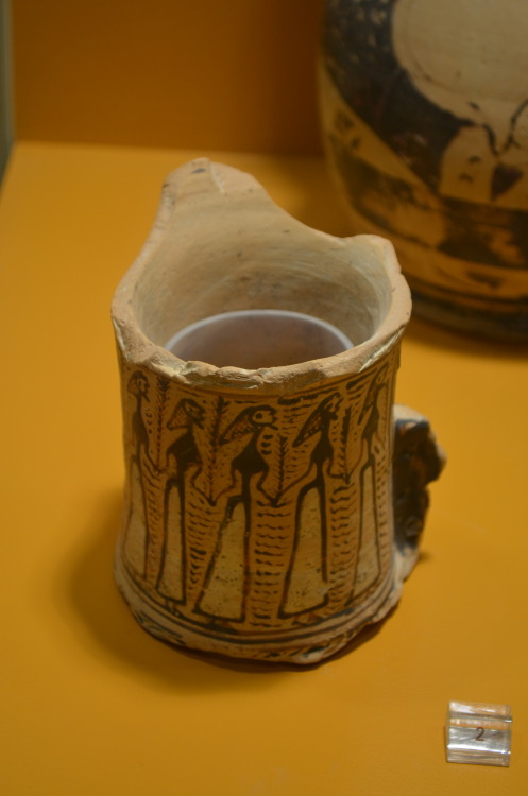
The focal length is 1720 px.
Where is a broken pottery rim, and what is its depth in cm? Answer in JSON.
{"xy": [267, 375], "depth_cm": 46.9}
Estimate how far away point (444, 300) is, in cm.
69.4
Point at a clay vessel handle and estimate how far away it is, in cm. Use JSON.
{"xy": [412, 477], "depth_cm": 55.8}
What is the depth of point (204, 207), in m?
0.555
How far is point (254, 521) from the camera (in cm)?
50.2
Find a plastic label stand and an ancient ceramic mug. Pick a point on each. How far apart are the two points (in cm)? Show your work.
Plastic label stand: pixel (478, 733), depth ~ 52.3 cm
Ancient ceramic mug: pixel (261, 435), depth ~ 48.3 cm
Offset in the image plane ~ 11.3 cm
Depth offset = 52.3 - 48.3 = 4.0 cm
Distance = sqrt(offset in the image plane**2 + depth offset**2) = sqrt(11.3**2 + 4.0**2) = 12.0 cm
